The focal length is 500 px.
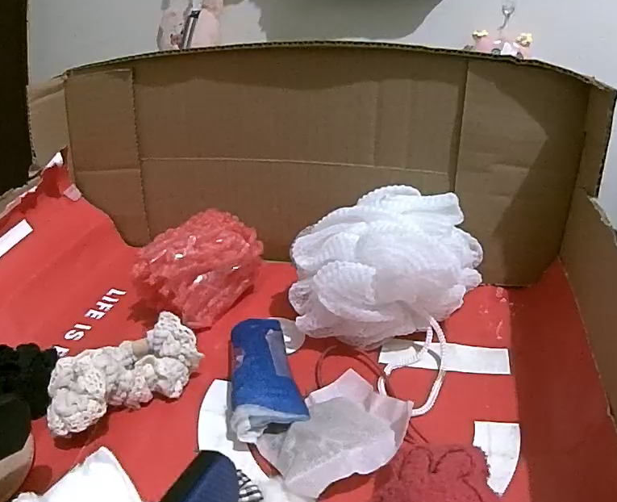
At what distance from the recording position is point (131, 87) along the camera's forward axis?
0.30 m

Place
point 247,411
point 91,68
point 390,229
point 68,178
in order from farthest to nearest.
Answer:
point 68,178 → point 91,68 → point 390,229 → point 247,411

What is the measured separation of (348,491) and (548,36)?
42.75 inches

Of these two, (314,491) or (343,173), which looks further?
(343,173)

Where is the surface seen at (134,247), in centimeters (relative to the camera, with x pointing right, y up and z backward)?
(-13.2, 0.6, -35.6)

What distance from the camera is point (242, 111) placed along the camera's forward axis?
0.29 m

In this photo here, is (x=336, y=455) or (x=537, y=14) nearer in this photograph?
(x=336, y=455)

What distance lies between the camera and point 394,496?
5.25 inches

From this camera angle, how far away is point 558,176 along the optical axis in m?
0.25

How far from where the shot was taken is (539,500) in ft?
0.48

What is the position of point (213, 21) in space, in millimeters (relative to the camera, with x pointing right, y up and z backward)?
(-255, 545, -1087)

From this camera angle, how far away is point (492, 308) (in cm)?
26.4

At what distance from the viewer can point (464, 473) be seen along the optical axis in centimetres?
13.3

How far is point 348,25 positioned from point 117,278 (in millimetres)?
940

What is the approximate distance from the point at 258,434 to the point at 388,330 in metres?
0.08

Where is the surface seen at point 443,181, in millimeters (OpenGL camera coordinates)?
(75, 40, -271)

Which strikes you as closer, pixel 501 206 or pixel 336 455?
pixel 336 455

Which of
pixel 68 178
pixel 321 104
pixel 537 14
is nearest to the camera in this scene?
pixel 321 104

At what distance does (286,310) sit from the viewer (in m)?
0.27

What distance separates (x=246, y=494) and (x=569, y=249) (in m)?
0.21

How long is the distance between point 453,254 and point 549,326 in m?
0.07

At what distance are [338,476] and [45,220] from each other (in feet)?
0.90

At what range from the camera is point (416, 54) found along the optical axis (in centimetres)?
24.7
